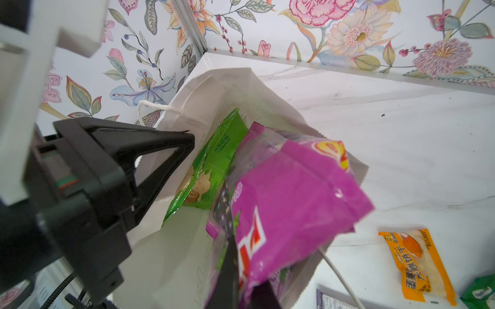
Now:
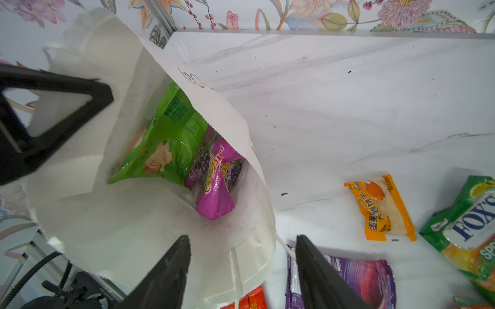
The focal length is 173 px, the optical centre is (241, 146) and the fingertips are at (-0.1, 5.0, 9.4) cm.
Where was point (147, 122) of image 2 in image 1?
[199, 159]
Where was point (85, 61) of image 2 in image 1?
[182, 117]
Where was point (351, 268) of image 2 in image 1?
out of view
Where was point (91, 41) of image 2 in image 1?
[190, 99]
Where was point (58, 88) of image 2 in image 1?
[164, 146]
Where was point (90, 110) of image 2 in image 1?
[178, 160]
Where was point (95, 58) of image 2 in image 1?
[189, 113]
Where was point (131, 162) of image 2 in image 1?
[182, 197]
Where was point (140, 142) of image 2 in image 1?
[192, 178]
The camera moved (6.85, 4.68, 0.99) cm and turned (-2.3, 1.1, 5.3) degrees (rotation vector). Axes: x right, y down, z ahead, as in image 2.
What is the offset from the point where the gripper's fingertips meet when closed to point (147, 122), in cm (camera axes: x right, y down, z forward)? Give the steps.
In image 1: (199, 159)
Lens distortion: small
With the camera's turn undone = (199, 159) rotated by (2.3, -1.1, -5.3) degrees = (197, 156)
Disparity in x = 197 - 147 = 50 px
Pixels from centre = 197 - 241 = -44 px
Depth = (focal length × move right - pixels from centre × move ahead) / disparity = (173 × 6.85 - (-44) × 0.99) / 50 = (1185.05 - (-43.56)) / 50 = 1228.61 / 50 = 24.6 cm
Right of the camera ≈ -13.3 cm
Down from the camera ≈ -3.1 cm
Offset = (right, down, depth) - fingertips = (-13.3, -3.1, 24.6) - (-0.1, 5.0, 9.4) = (-13.2, -8.1, 15.2) cm
Would the fingertips close on that exact spot? no
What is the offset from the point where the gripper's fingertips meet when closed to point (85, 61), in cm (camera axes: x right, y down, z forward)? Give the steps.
In image 1: (182, 117)
Lens distortion: small
With the camera's turn undone = (182, 117) rotated by (2.3, -1.1, -5.3) degrees = (175, 115)
Disparity in x = 175 - 85 = 90 px
Pixels from centre = 175 - 241 = -66 px
Depth = (focal length × move right - pixels from centre × move ahead) / disparity = (173 × 6.85 - (-66) × 0.99) / 90 = (1185.05 - (-65.34)) / 90 = 1250.39 / 90 = 13.9 cm
Right of the camera ≈ -12.5 cm
Down from the camera ≈ -6.4 cm
Offset = (right, down, depth) - fingertips = (-12.5, -6.4, 13.9) - (-0.1, 5.0, 9.4) = (-12.4, -11.4, 4.5) cm
Would the fingertips close on that exact spot? no
